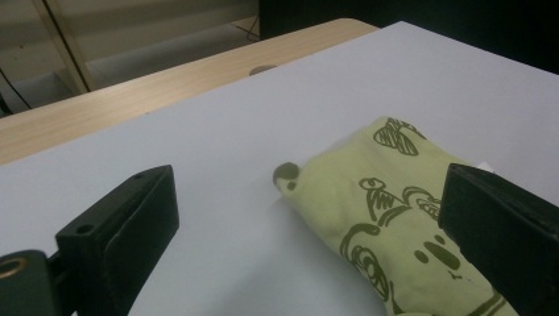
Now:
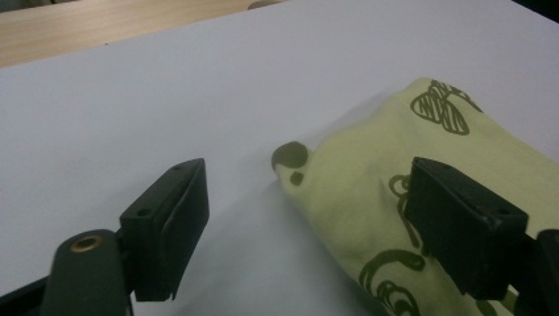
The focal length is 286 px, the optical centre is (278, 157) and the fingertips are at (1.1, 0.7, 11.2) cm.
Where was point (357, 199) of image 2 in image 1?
[334, 195]
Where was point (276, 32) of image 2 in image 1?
[272, 90]
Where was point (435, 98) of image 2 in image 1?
[391, 130]
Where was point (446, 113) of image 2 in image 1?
[400, 141]
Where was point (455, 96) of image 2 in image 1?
[405, 129]
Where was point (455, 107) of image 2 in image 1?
[406, 136]
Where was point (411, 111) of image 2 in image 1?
[374, 140]
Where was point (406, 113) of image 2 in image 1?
[370, 142]
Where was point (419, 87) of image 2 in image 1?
[380, 123]
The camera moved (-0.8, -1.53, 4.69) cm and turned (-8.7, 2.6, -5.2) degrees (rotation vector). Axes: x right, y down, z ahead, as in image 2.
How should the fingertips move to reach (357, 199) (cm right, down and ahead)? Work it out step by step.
In image 1: (334, 195)
Lens distortion: small
Without the rotation = (334, 195) rotated by (8.7, -2.6, 5.2) degrees = (319, 156)
Parallax in y = 156 − 199 = -43 px
Pixels from centre = 156 − 157 = -1 px
Depth = (focal length × move down − pixels from centre × move ahead) / parallax = (286 × (-1.53) − (-1) × 4.69) / (-43) = (-437.58 − (-4.69)) / (-43) = -432.89 / (-43) = 10.1 cm
Right of the camera = (x − centre x) × depth / focal length = (357 − 278) × 10.1 / 286 = 2.8 cm
Down from the camera = (y − centre y) × depth / focal length = (199 − 157) × 10.1 / 286 = 1.5 cm
Offset = (right, down, depth) − fingertips = (2.8, 1.5, 10.1) − (1.1, 0.7, 11.2) = (1.7, 0.8, -1.1) cm
Between the fingers? yes
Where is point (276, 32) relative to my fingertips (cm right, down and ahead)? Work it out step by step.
In image 1: (272, 90)
Lens distortion: small
Without the rotation = (272, 90) rotated by (8.7, -2.6, 5.2) degrees = (267, 41)
Parallax in x = 267 − 276 = -9 px, too small to triangulate
Depth ≈ 21.1 cm
Right of the camera = (x − centre x) × depth / focal length = (276 − 278) × 21.1 / 286 = -0.1 cm
Down from the camera = (y − centre y) × depth / focal length = (32 − 157) × 21.1 / 286 = -9.2 cm
Offset = (right, down, depth) − fingertips = (-0.1, -9.2, 21.1) − (1.1, 0.7, 11.2) = (-1.2, -9.9, 9.9) cm
Between the fingers? no
